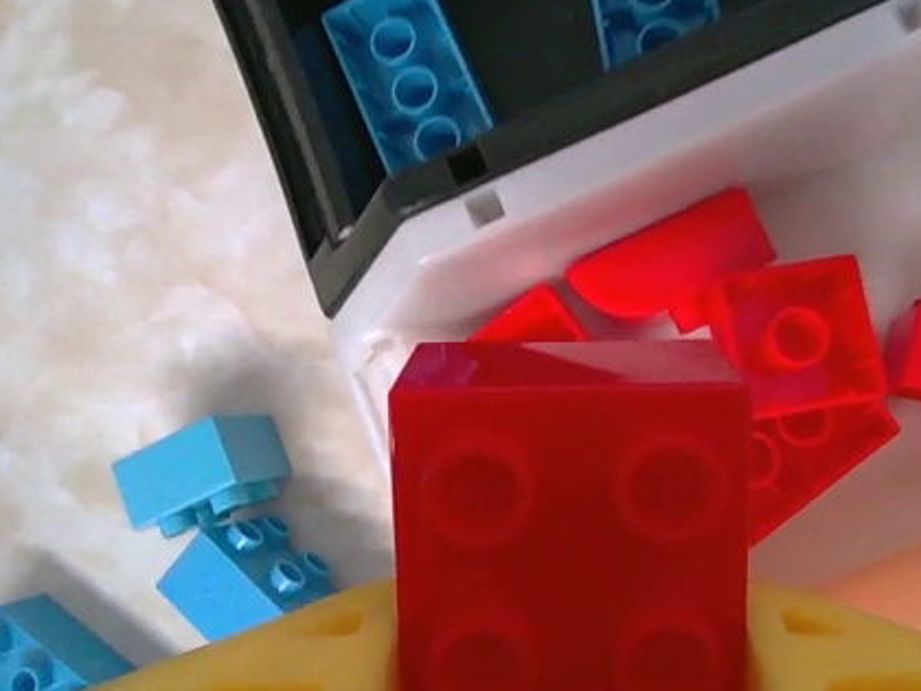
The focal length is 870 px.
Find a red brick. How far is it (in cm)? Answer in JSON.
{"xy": [569, 575], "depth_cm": 7.6}
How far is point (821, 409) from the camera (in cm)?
20.0
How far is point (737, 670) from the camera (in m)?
0.076
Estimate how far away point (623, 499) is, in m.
0.075
